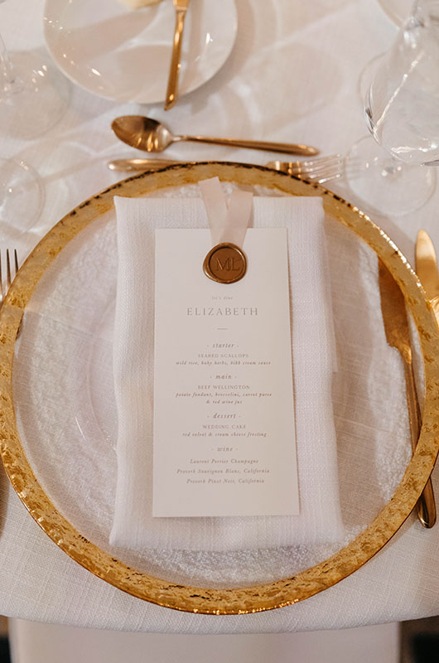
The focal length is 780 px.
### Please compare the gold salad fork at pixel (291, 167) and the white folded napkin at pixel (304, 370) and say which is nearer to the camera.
It looks like the white folded napkin is nearer.

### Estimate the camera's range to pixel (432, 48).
Roughly 0.534 m from the viewpoint.

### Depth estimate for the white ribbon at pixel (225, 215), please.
Roughly 0.581 m from the viewpoint.

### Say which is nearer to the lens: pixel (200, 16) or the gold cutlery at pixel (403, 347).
The gold cutlery at pixel (403, 347), it seems.

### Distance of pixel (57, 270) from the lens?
0.595 m or so.

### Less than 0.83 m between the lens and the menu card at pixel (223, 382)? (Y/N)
Y

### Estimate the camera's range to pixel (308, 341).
It's 0.564 m away.

